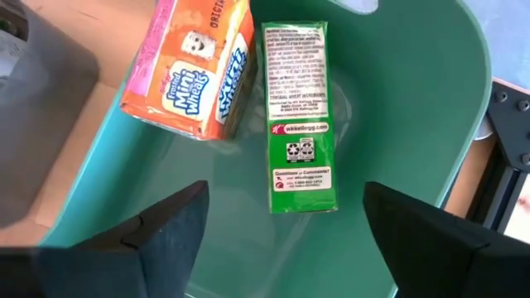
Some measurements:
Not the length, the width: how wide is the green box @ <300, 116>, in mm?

39mm or so.

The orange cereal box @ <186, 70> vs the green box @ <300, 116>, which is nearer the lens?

The orange cereal box is in front.

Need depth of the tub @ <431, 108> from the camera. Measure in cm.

That's 15cm.

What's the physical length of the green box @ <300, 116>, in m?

I'd put the green box @ <300, 116> at 0.12m.

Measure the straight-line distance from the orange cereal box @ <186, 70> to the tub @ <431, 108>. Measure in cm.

About 13cm.

